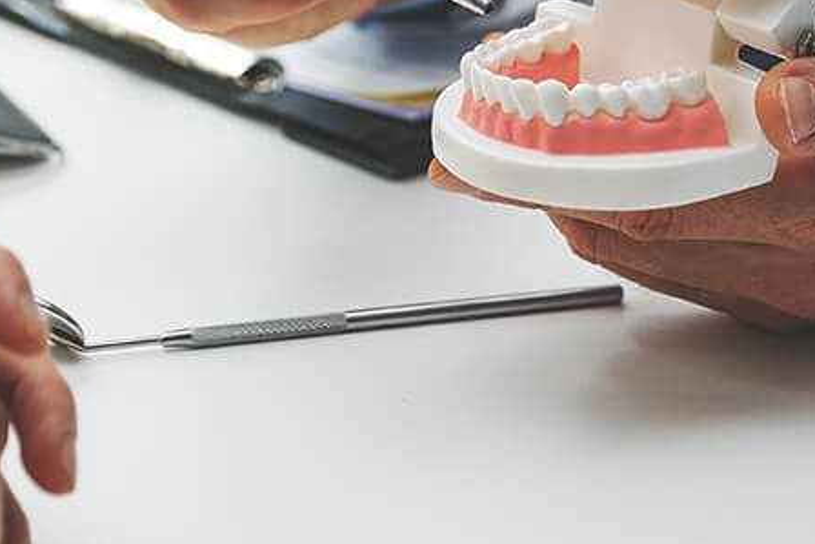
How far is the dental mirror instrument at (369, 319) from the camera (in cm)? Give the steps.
Edges: (46, 327), (613, 308)
Real size: about 17.3 cm
Size in pixels = sqrt((613 - 46)^2 + (327 - 308)^2) = 567 px
Focal length: about 2060 px
Depth = focal length * real size / size in pixels = 2060 * 17.3 / 567 = 62.9 cm
